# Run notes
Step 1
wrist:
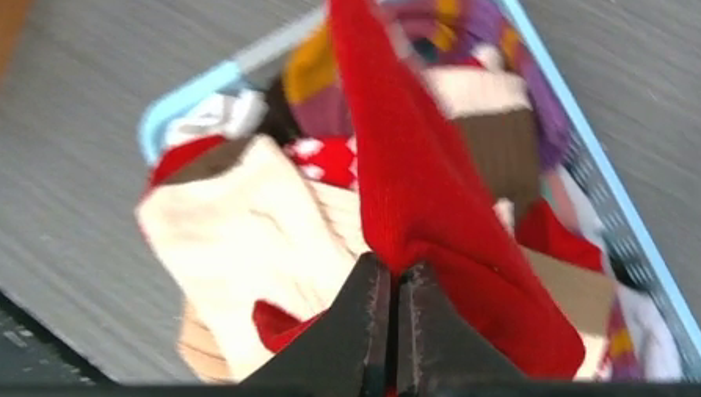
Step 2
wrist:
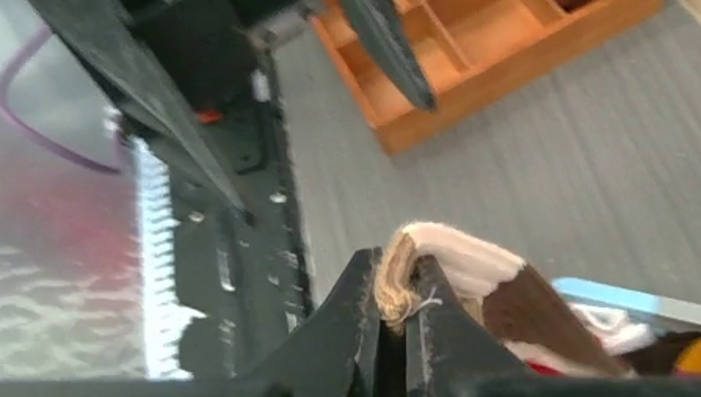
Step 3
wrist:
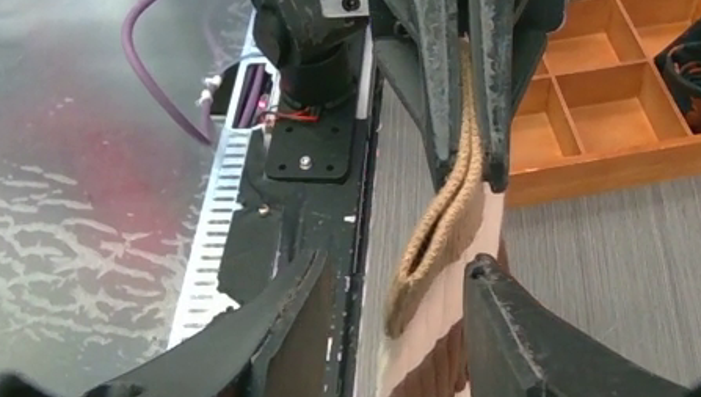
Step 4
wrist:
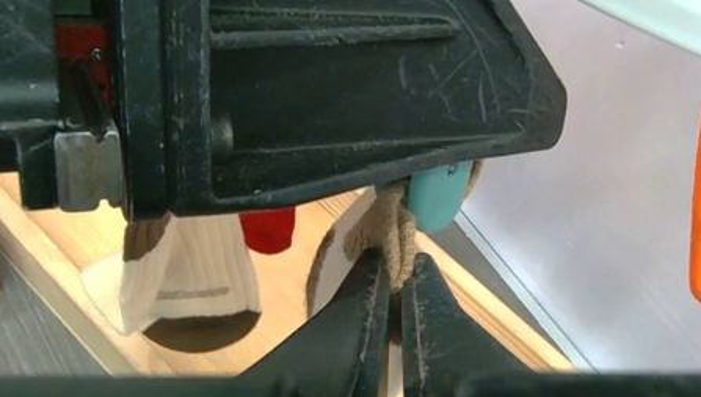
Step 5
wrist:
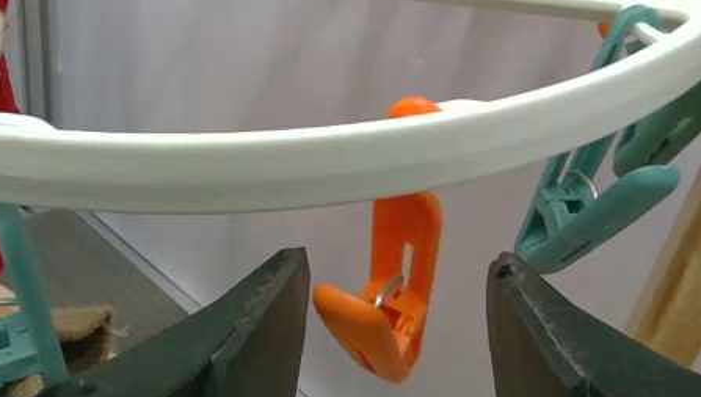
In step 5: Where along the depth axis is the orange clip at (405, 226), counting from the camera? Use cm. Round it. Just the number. 13
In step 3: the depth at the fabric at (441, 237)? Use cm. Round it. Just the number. 14
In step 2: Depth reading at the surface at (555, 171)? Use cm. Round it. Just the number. 51
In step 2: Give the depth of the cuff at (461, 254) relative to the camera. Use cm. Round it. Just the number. 15
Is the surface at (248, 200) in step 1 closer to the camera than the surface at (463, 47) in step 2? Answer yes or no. Yes
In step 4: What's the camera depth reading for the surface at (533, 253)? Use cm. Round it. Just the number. 62
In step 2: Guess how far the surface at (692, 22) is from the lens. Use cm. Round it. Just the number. 53
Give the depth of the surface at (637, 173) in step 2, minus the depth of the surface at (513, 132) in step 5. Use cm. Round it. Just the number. 37
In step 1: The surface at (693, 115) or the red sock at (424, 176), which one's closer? red sock at (424, 176)
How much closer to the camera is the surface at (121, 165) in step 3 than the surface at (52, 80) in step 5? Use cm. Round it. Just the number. 19
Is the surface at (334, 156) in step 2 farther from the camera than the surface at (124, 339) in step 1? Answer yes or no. Yes
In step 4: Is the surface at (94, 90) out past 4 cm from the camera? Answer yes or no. Yes
